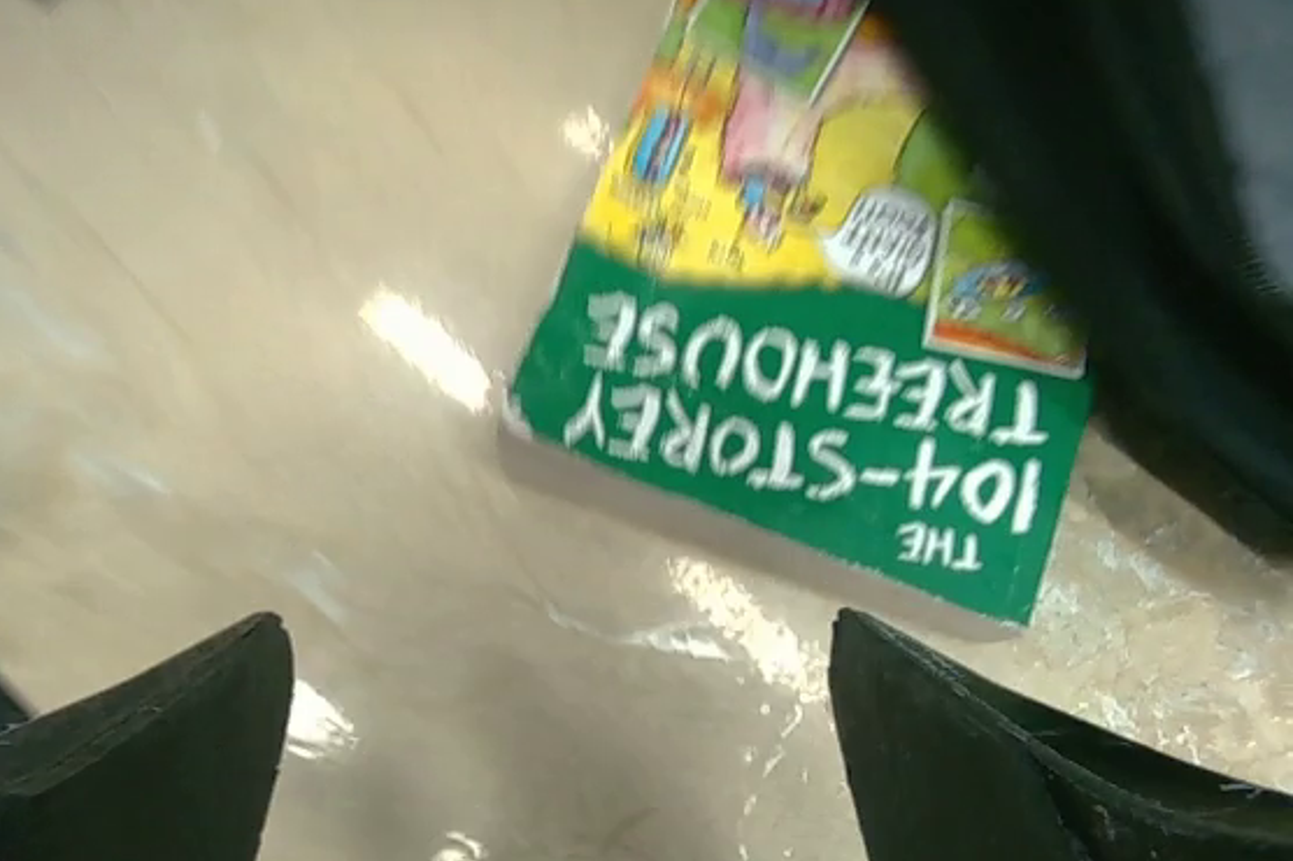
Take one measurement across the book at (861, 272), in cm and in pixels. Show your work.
True size ≈ 12.3 cm
Edges: (603, 166), (1085, 365)
Apparent size = √((1085 − 603)² + (365 − 166)²) = 521 px
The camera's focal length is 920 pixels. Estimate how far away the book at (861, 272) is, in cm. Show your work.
Distance = focal length × true size / apparent size = 920 × 12.3 / 521 = 21.7 cm
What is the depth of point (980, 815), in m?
0.095
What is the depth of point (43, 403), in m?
0.236
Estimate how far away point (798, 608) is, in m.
0.227
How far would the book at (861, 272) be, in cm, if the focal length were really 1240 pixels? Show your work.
Distance = focal length × true size / apparent size = 1240 × 12.3 / 521 = 29.3 cm
